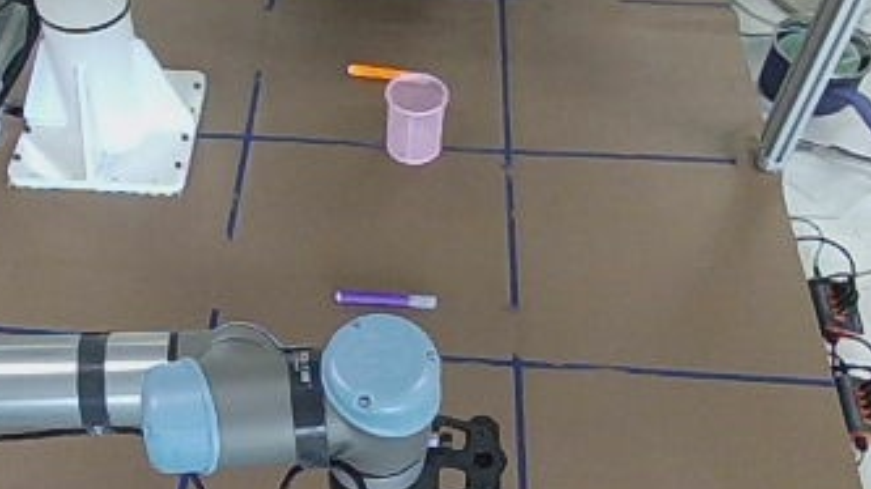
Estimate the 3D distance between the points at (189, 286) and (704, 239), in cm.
72.7
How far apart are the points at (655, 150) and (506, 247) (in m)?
0.32
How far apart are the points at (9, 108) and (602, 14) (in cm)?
100.9
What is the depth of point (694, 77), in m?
1.57
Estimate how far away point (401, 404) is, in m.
0.59
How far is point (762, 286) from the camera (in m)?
1.31
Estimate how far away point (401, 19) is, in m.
1.66
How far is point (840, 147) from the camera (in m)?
1.62
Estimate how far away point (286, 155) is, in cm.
146.2
